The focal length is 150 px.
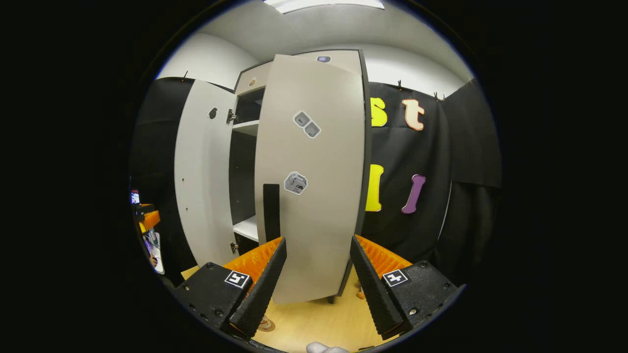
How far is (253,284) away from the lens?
69 mm

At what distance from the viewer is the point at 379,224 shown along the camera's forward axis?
906 millimetres

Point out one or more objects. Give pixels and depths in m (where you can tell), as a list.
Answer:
- pale cabinet door (314, 196): 0.347 m
- grey stickers (306, 124)

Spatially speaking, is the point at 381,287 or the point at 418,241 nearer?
the point at 381,287

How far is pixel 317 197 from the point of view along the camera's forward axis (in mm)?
350

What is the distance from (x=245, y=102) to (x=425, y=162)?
114.2cm

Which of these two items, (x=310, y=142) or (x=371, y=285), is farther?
(x=310, y=142)

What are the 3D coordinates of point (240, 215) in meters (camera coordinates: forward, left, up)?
(0.645, 0.361, -0.150)

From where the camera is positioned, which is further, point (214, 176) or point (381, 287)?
point (214, 176)

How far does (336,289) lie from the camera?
1.410 ft

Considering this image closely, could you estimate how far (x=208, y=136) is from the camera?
0.396 m

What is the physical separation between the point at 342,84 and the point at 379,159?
2.118ft

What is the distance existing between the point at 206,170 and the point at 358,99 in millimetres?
568

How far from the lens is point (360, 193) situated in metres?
0.377

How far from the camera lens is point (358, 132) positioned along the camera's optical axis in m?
0.341

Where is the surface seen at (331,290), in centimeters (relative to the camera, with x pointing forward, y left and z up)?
(42.6, -6.7, -44.4)

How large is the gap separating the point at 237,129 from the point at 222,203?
1.191ft

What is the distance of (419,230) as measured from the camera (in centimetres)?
84.2
